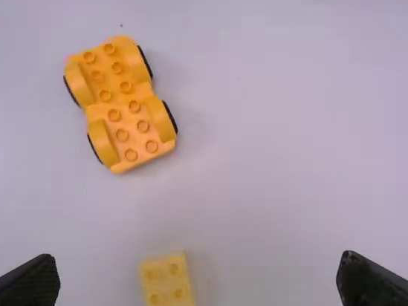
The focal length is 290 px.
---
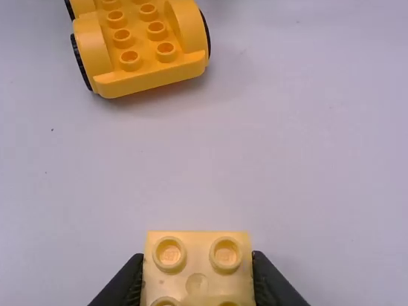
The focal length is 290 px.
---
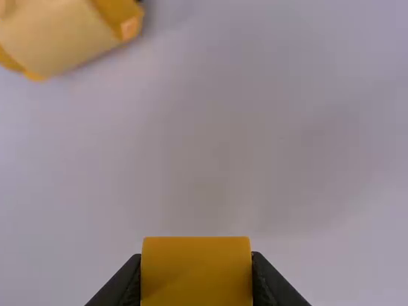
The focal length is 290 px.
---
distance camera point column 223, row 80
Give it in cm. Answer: ~13.5 cm
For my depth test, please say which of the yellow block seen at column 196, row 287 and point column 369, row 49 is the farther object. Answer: point column 369, row 49
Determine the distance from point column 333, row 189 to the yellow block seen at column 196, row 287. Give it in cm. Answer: ~10.9 cm
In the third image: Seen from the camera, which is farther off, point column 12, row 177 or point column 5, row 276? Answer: point column 5, row 276
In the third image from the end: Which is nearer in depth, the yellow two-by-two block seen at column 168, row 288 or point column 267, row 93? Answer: the yellow two-by-two block seen at column 168, row 288
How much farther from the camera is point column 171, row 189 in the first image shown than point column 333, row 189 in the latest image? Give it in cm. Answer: 6.3 cm
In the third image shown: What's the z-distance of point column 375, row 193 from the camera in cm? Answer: ~16.0 cm
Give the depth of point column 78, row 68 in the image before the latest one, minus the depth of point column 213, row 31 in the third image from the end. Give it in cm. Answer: -8.9 cm
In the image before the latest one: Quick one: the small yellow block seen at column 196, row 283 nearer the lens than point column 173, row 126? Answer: yes
